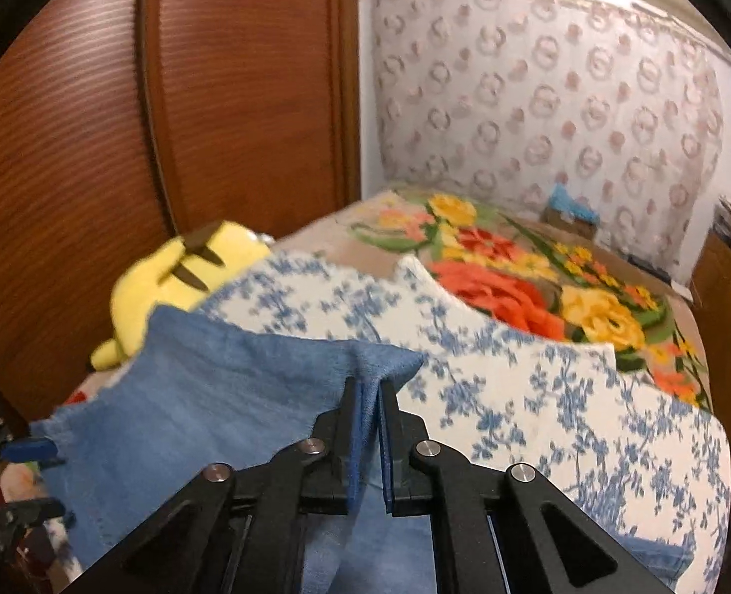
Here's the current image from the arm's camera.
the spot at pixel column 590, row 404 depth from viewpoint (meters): 0.215
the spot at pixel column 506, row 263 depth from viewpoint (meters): 0.903
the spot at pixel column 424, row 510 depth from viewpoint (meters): 0.066
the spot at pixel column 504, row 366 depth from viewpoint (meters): 0.258
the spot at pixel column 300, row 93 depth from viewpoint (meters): 0.851
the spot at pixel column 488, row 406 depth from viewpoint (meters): 0.228
